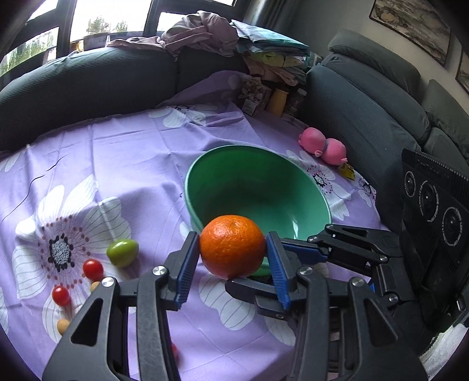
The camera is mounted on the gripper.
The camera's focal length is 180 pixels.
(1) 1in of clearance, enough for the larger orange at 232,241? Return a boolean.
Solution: false
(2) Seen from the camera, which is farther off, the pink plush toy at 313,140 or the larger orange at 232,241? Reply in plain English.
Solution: Between the pink plush toy at 313,140 and the larger orange at 232,241, the greater distance from the camera belongs to the pink plush toy.
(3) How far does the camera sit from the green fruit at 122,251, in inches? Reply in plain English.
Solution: Seen from the camera, the green fruit at 122,251 lies at a depth of 6.7in.
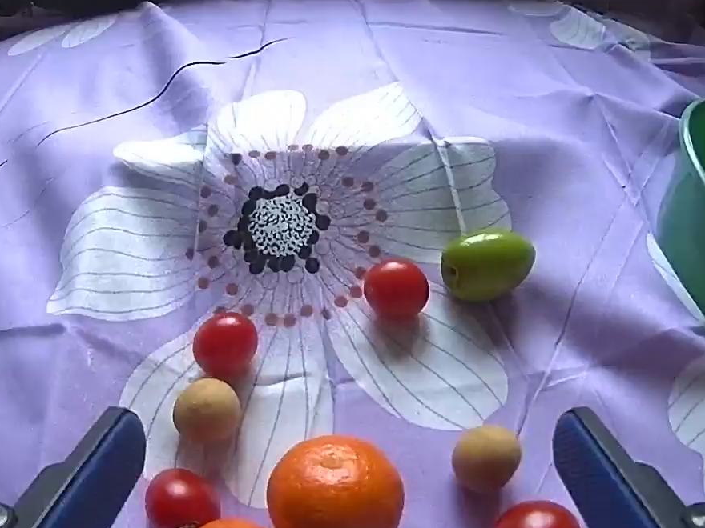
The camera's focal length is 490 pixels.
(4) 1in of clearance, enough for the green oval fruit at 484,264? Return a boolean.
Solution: false
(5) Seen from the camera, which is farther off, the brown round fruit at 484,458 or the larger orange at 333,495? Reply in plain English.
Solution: Between the brown round fruit at 484,458 and the larger orange at 333,495, the greater distance from the camera belongs to the brown round fruit.
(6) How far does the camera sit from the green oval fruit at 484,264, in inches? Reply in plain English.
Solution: Seen from the camera, the green oval fruit at 484,264 lies at a depth of 8.4in.
